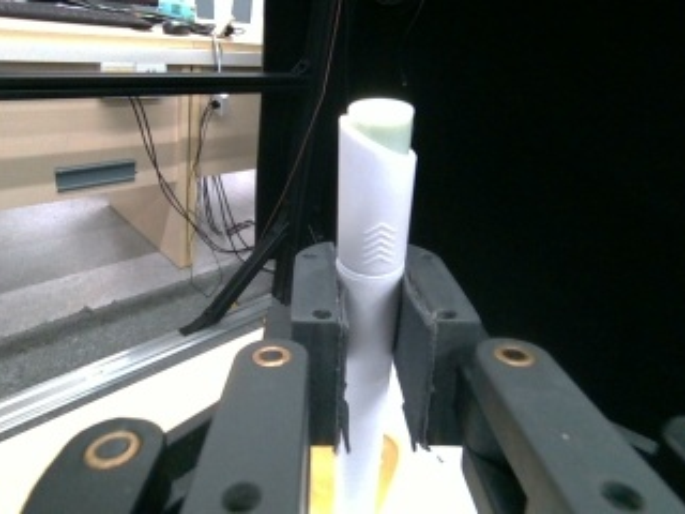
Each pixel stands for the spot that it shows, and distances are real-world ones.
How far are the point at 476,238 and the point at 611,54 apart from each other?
0.464 metres

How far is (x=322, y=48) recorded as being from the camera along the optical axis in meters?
1.125

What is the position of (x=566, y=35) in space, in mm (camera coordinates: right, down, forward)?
(417, -415, 889)

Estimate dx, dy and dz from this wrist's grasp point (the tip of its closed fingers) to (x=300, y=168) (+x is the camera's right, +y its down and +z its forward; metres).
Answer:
(-0.120, -0.252, 1.165)

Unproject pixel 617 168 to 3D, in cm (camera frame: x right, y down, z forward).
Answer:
(51.3, -16.6, 89.6)

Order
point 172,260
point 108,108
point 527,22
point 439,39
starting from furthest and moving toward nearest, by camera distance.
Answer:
point 172,260 > point 108,108 > point 439,39 > point 527,22

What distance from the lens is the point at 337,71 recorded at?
45.75 inches

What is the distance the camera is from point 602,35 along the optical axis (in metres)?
0.849

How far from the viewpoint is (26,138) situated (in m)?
1.057

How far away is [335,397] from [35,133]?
4.175 ft

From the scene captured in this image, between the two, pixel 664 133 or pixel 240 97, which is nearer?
pixel 664 133

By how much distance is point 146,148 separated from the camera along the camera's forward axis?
4.199 feet

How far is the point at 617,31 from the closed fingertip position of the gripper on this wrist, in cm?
94.8

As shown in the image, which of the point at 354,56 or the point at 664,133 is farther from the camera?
the point at 354,56

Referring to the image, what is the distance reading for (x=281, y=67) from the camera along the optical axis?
3.847 ft

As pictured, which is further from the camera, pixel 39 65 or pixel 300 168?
pixel 300 168

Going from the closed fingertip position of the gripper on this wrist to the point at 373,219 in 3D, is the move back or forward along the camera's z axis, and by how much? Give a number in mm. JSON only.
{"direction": "back", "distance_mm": 24}

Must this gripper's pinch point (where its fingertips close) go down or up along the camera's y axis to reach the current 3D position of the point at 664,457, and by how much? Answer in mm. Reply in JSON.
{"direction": "down", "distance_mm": 19}

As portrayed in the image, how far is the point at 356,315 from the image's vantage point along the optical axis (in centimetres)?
10.1

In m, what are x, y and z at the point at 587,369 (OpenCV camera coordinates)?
(0.534, 0.246, 1.046)

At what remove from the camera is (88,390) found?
1.077 meters

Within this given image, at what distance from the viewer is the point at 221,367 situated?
416mm

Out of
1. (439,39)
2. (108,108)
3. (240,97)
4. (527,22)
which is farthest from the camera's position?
(240,97)

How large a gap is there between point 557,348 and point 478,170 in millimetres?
444

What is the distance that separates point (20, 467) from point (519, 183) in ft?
3.292

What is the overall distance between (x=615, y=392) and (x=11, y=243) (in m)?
1.837

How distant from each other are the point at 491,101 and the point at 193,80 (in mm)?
643
